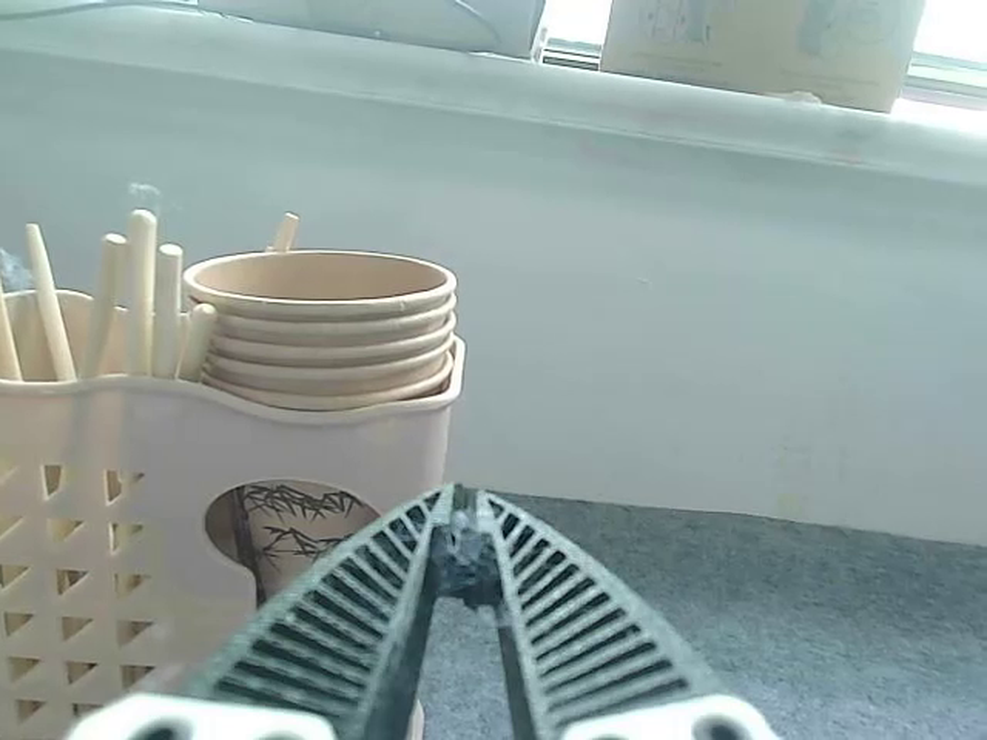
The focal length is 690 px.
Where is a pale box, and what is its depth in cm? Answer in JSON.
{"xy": [756, 37], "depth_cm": 40.6}
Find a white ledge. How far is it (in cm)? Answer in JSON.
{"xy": [725, 130], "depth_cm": 39.7}
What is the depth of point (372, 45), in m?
0.386
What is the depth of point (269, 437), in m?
0.176
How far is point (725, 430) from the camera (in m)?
0.471
